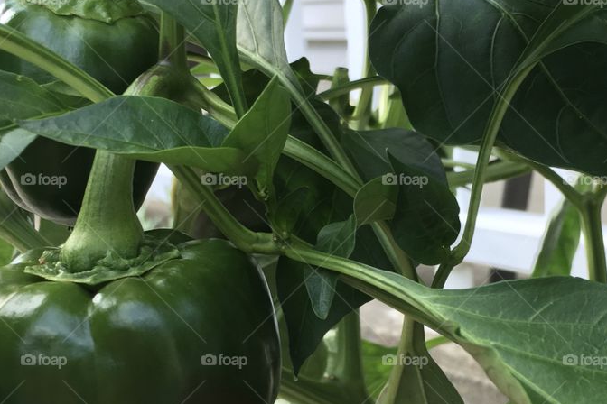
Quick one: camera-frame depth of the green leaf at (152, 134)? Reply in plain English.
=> Depth: 46.3 cm.
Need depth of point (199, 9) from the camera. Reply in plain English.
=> I'd estimate 49.8 cm.
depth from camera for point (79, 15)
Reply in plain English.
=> It's 56.8 cm away.
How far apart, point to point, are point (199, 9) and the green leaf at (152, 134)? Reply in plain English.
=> I get 5.7 cm.
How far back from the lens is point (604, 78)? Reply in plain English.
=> Somewhere near 54.1 cm.
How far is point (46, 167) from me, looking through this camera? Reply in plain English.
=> I'd say 56.6 cm.
